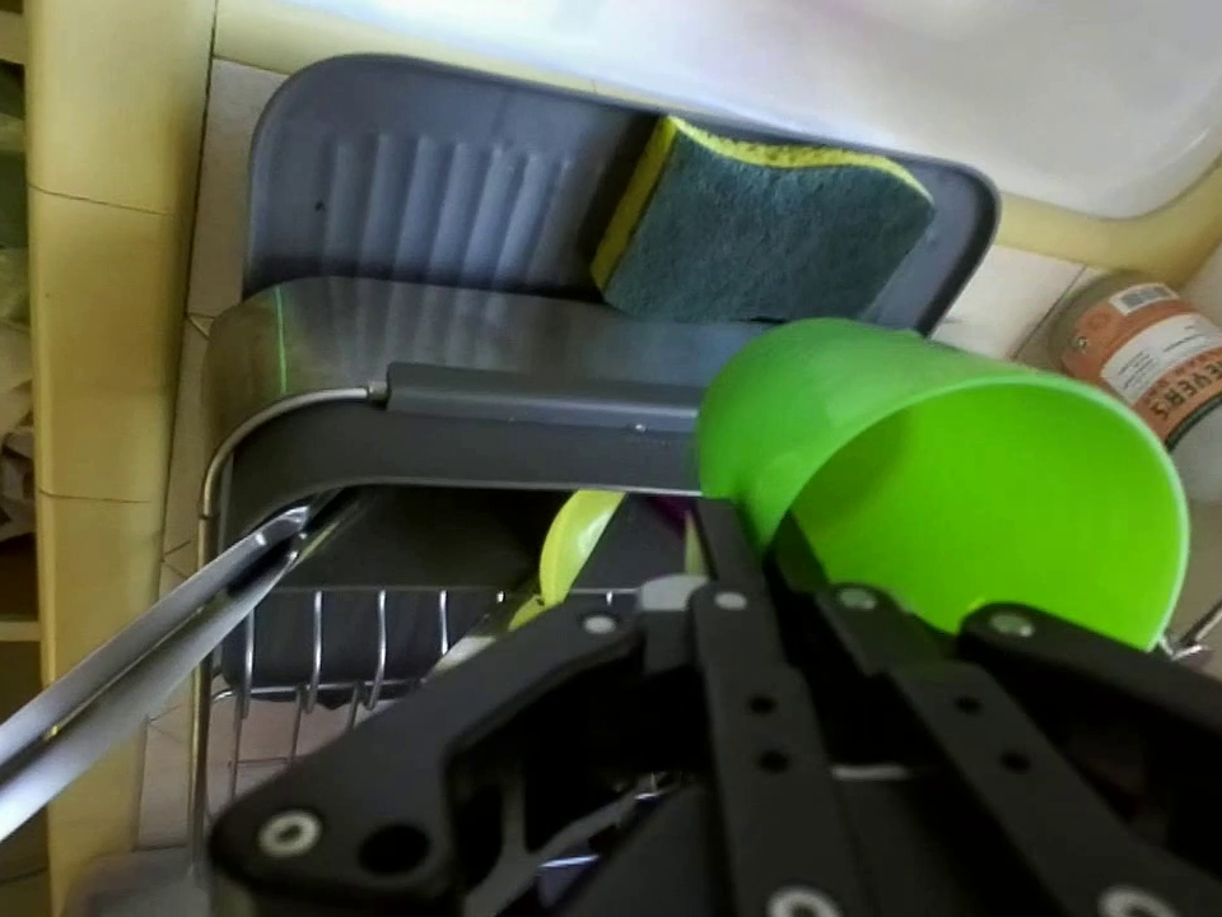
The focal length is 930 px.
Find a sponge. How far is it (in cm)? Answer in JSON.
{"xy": [768, 229], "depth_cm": 34.5}
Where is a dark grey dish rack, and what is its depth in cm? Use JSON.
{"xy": [532, 438], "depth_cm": 29.8}
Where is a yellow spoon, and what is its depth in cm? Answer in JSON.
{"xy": [577, 541], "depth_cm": 30.4}
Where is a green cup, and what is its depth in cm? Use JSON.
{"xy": [990, 497], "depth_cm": 19.2}
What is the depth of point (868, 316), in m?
0.419
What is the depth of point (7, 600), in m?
0.658
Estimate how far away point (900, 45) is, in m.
0.429
